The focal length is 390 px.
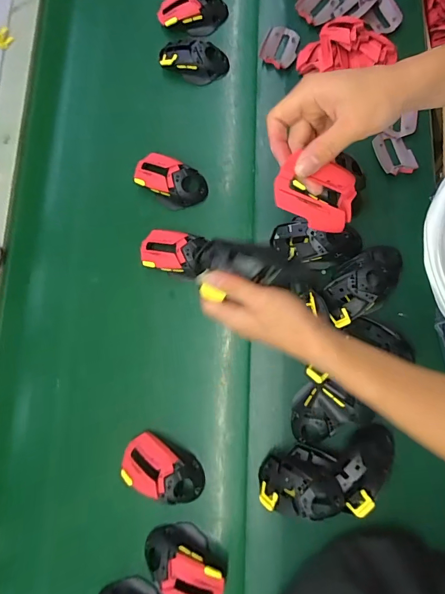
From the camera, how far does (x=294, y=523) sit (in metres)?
0.569

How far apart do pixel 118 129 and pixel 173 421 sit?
0.477 meters

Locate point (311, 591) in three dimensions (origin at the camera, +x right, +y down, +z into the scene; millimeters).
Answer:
(132, 376, 556)

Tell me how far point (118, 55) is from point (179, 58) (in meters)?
0.126

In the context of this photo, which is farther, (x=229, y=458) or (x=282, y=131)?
(x=229, y=458)

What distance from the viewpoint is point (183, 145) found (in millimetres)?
646

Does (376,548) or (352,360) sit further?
(376,548)

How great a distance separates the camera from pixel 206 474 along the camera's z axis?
2.022 ft

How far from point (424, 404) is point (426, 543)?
0.340m

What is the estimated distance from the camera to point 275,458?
1.867 ft

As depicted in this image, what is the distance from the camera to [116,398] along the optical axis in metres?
0.631

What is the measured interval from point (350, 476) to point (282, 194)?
0.403 meters

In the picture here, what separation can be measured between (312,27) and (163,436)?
2.297ft

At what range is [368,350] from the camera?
354 mm

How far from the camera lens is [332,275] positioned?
55.5 centimetres

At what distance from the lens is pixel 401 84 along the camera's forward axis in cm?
26.5

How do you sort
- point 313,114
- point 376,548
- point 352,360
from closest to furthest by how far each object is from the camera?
point 313,114
point 352,360
point 376,548

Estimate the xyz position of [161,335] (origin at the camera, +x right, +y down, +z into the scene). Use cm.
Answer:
(-7.5, 4.8, 63.1)

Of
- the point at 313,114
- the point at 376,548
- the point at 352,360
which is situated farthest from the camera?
the point at 376,548

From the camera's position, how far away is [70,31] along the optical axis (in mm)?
668

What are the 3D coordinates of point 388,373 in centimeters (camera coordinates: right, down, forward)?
(15.6, 6.7, 33.9)

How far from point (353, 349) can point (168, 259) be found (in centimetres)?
34.1

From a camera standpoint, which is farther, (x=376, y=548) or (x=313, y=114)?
(x=376, y=548)
